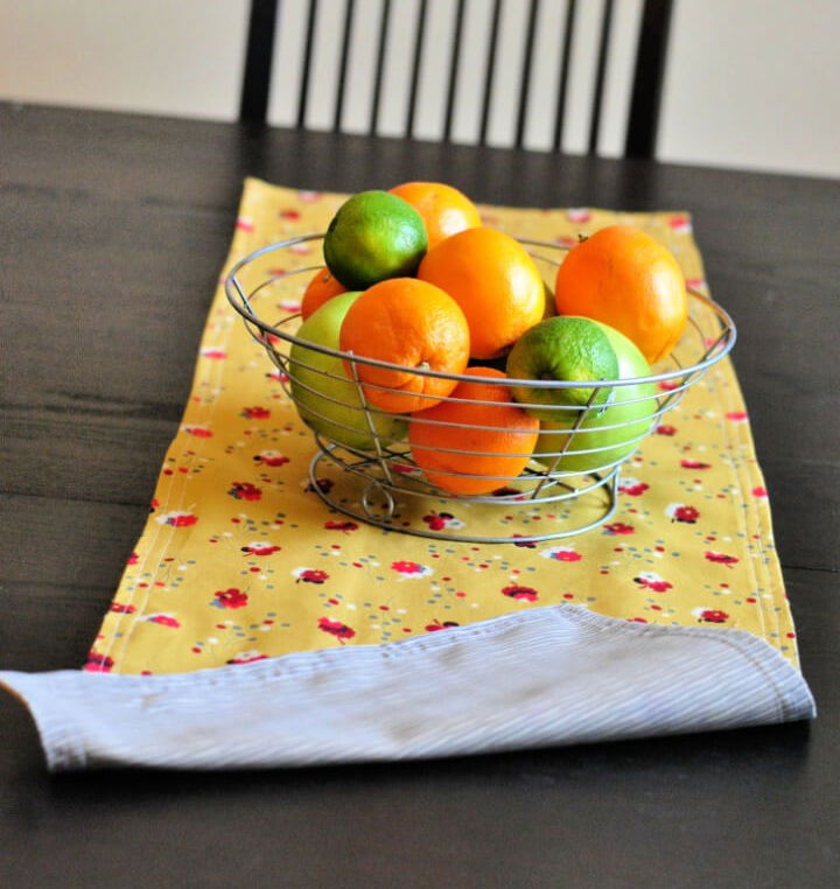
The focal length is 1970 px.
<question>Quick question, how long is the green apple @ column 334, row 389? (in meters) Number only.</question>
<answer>0.080</answer>
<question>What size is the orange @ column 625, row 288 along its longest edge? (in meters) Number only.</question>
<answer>0.079</answer>
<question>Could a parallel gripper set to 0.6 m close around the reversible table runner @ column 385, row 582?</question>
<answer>yes</answer>
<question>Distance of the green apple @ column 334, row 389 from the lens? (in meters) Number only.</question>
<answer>1.104</answer>
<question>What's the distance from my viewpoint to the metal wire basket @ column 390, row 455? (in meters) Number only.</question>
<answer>1.118</answer>
